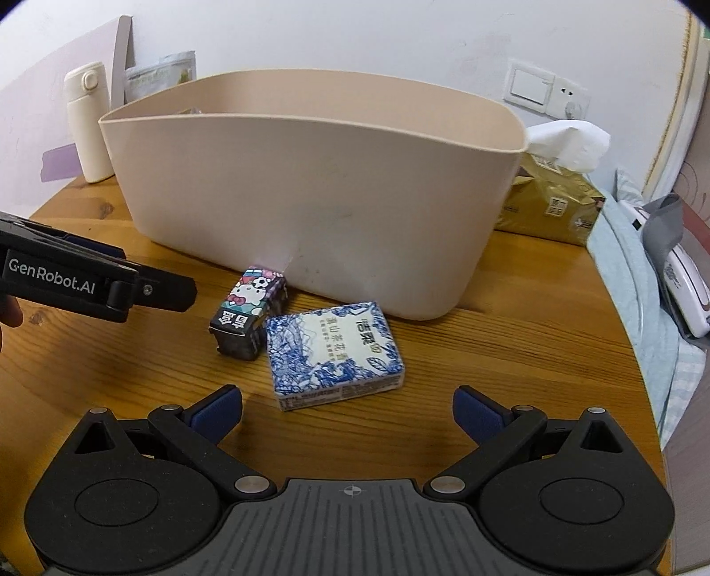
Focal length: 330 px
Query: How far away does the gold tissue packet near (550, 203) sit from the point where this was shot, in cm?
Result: 25.9 cm
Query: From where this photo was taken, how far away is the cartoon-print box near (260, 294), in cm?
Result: 18.4 cm
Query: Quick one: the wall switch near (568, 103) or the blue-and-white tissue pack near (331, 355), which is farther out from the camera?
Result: the wall switch
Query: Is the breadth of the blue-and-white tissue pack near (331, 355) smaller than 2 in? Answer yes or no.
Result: no
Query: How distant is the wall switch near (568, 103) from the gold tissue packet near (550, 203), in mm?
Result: 403 mm
